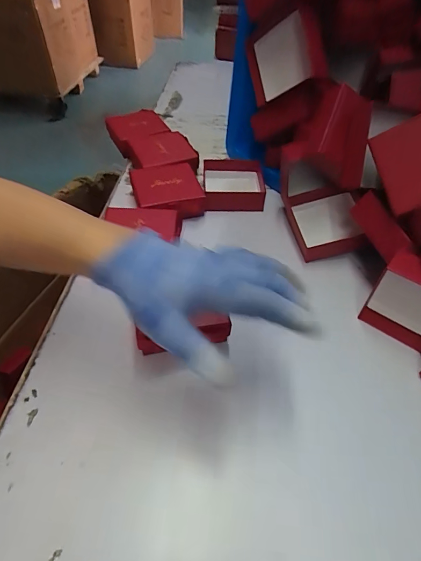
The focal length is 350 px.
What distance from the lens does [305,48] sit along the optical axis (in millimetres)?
499

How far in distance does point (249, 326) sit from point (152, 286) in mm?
149

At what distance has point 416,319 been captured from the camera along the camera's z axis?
41.4 centimetres

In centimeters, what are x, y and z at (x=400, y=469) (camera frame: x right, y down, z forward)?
(15.9, 15.9, 29.3)

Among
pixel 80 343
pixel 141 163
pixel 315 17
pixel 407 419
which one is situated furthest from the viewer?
pixel 141 163

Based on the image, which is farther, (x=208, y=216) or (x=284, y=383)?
(x=208, y=216)

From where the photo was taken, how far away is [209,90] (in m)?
1.061

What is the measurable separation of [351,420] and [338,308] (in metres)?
0.119

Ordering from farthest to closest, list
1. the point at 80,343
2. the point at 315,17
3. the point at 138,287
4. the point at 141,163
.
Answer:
the point at 141,163 → the point at 315,17 → the point at 80,343 → the point at 138,287

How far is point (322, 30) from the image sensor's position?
1.549ft

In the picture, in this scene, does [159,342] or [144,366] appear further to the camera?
[144,366]

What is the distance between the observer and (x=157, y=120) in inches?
25.62

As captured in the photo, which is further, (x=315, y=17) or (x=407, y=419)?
(x=315, y=17)

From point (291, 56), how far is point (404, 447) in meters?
0.529

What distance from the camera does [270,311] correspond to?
0.227m

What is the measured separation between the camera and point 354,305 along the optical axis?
1.275 ft

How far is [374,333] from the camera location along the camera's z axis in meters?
0.375

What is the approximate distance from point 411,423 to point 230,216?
0.332 m

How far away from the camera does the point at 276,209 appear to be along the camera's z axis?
52.0 cm

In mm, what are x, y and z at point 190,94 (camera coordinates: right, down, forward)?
(-64, -609, 1140)

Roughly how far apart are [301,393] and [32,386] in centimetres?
25.4

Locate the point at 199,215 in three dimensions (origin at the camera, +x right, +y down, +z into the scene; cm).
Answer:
(-1.6, -9.4, 50.3)

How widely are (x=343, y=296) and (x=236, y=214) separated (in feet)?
0.648
